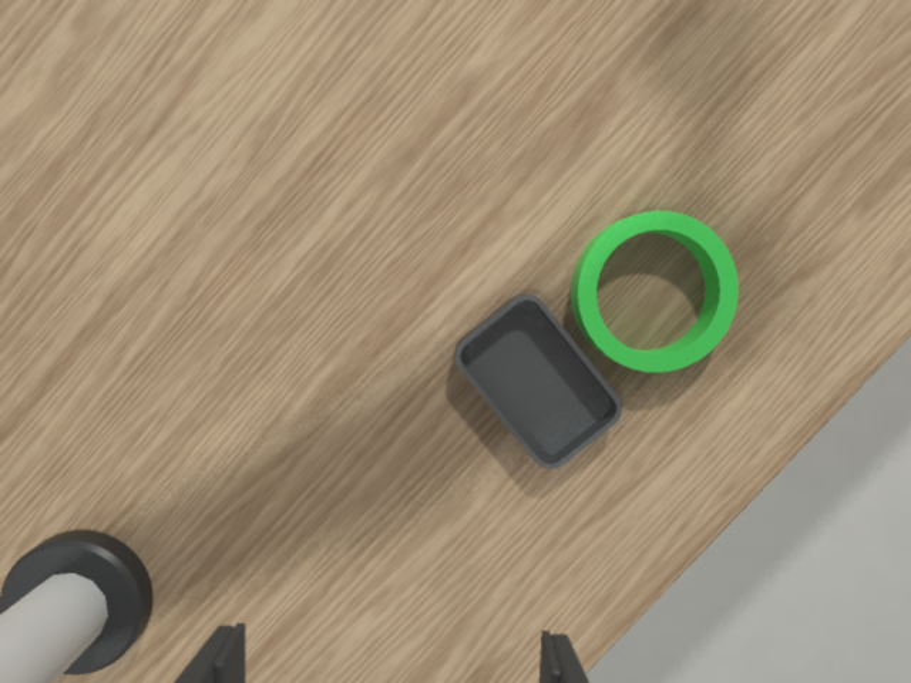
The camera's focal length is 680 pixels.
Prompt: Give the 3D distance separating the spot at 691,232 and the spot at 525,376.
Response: 134 mm

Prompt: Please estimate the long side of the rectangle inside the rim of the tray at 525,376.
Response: 94 mm

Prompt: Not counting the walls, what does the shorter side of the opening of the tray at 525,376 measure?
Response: 59 mm

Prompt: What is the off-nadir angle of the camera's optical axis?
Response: 5 deg

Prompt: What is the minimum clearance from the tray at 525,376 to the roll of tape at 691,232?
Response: 9 mm

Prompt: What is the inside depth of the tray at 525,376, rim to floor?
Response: 17 mm

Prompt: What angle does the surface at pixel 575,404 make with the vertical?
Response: 90 deg

